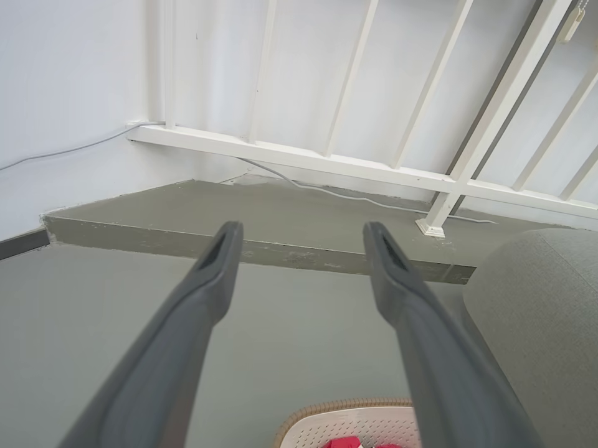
Q1. How far is the spot at (112, 22) from where the picture was taken, in inches?
A1. 20.5

Q2. Compute the depth of the spot at (405, 269) in camera coordinates. Answer in inches.
A2. 3.4

Q3. Between the spot at (258, 86) and the spot at (269, 223), which is at greater depth?
A3. spot at (269, 223)

